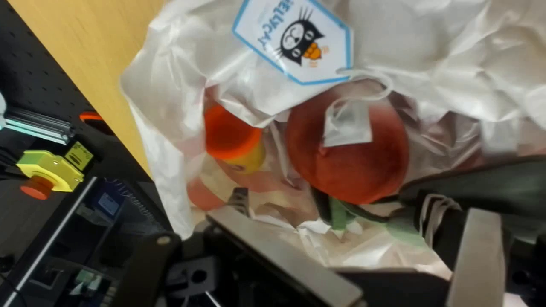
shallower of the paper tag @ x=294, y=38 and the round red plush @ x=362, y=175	paper tag
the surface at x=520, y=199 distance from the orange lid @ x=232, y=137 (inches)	6
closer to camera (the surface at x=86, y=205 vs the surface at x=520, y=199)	surface at x=520, y=199
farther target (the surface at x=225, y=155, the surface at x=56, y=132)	surface at x=56, y=132
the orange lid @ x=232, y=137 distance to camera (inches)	8
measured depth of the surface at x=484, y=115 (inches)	5
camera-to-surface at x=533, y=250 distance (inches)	4
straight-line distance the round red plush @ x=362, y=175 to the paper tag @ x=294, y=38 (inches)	3
